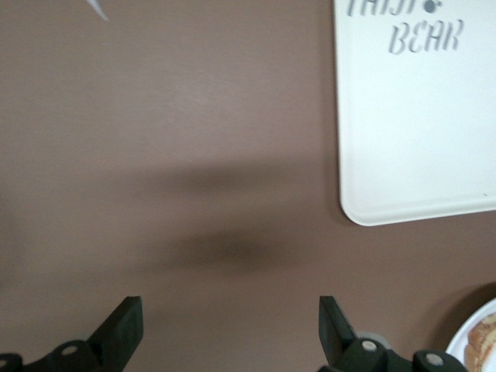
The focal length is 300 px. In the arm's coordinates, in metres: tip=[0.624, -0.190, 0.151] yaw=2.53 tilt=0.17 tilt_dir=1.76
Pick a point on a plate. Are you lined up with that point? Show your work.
Plate: at (457, 346)
Spot straight below the gripper: (222, 218)
Gap right in the image ≈ 0.283 m
Gap up in the image ≈ -0.177 m
Image right, in the arm's axes = (cos(yaw), sin(yaw)) = (cos(2.53), sin(2.53)) = (-0.819, 0.574)
Image up, in the arm's axes = (-sin(yaw), cos(yaw)) = (-0.574, -0.819)
Move = gap right · image right + gap up · image up = 0.283 · (-0.819, 0.574) + (-0.177) · (-0.574, -0.819) = (-0.130, 0.307) m
New position = tip + move = (0.624, -0.190) + (-0.130, 0.307) = (0.494, 0.117) m
Length of the move = √((-0.130)² + 0.307²) = 0.333 m
Lined up (within 0.02 m)? 0.333 ≥ 0.02, so no
